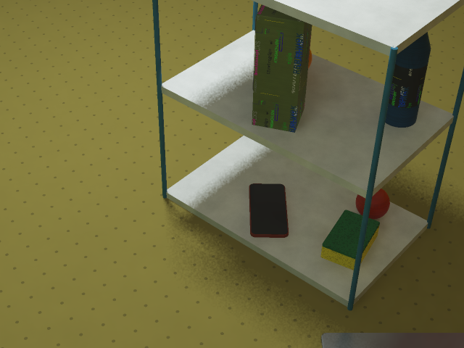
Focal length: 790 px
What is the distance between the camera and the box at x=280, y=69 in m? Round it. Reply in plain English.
The camera is 1.2 m from the box at x=280, y=69.
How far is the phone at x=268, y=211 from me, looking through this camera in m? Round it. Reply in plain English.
Around 1.5 m.
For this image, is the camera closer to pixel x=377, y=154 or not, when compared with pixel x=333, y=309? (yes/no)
yes
